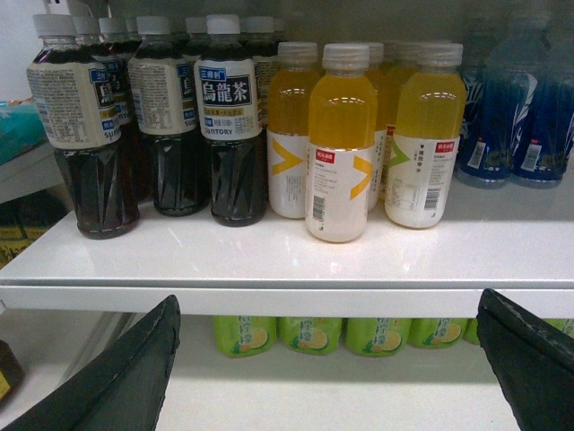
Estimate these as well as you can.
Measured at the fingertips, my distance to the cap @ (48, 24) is 0.353 m.
